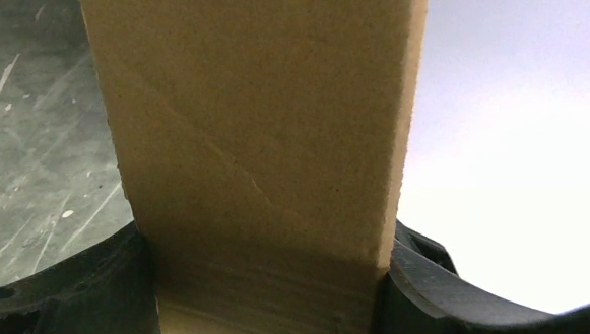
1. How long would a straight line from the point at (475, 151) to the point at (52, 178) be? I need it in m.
0.691 metres
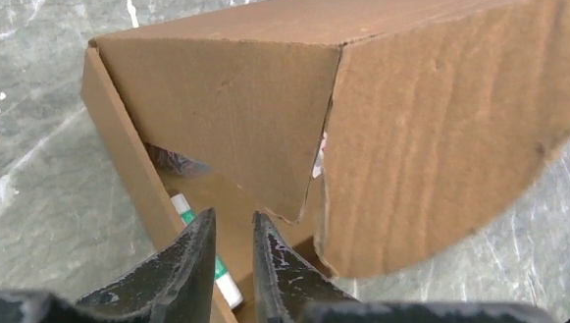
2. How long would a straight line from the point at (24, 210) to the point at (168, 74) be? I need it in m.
0.134 metres
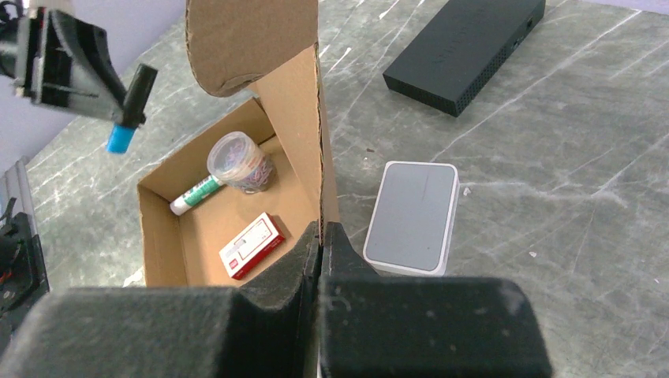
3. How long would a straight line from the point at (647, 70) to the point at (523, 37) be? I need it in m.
0.115 metres
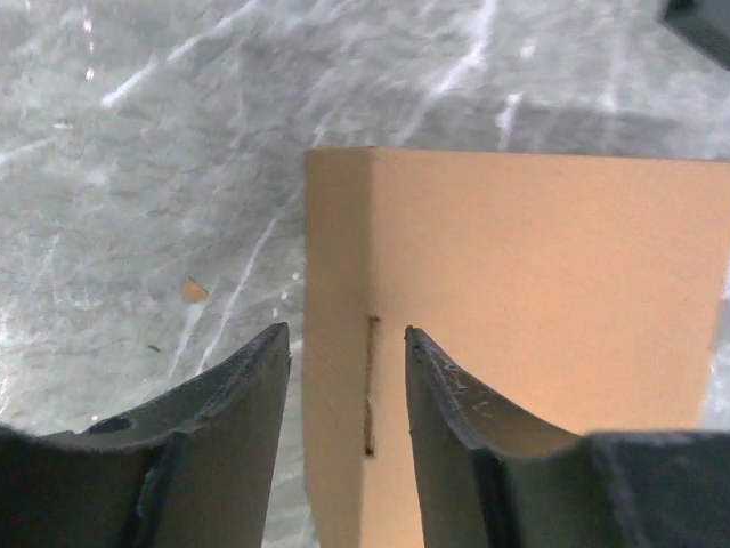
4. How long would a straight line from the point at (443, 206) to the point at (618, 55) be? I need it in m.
0.203 metres
